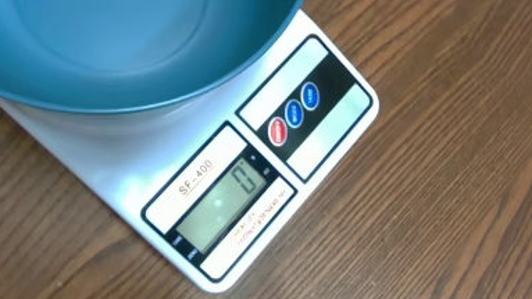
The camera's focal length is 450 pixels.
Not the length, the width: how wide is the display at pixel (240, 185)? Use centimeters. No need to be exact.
2 centimeters
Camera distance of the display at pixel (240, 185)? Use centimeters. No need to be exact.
24 centimeters
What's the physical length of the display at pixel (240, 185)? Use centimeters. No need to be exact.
5 centimeters
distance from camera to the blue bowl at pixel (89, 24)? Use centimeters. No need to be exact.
21 centimeters
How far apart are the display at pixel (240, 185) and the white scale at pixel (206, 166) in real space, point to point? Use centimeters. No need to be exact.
2 centimeters
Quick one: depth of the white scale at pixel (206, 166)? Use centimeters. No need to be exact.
24 centimeters
